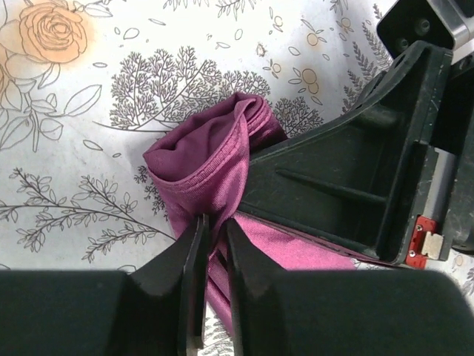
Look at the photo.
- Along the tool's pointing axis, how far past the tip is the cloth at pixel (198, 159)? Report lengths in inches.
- The fingertips would draw level with the cloth at pixel (198, 159) after a forward move of 0.6 in.
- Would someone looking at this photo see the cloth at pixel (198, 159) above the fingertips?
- Yes.
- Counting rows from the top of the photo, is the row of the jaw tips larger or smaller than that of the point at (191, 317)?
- The row number is smaller for the jaw tips.
